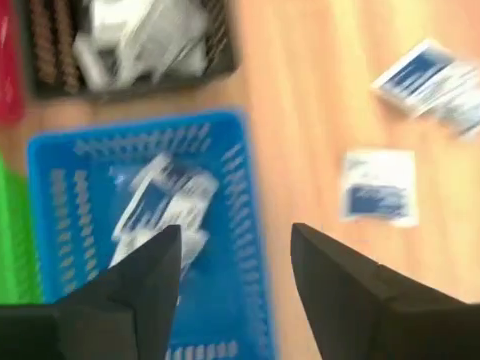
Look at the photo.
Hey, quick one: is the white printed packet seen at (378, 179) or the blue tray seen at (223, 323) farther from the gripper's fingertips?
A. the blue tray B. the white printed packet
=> B. the white printed packet
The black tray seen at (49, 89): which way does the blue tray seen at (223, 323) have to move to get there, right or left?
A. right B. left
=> B. left
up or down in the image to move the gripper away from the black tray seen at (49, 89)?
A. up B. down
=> B. down
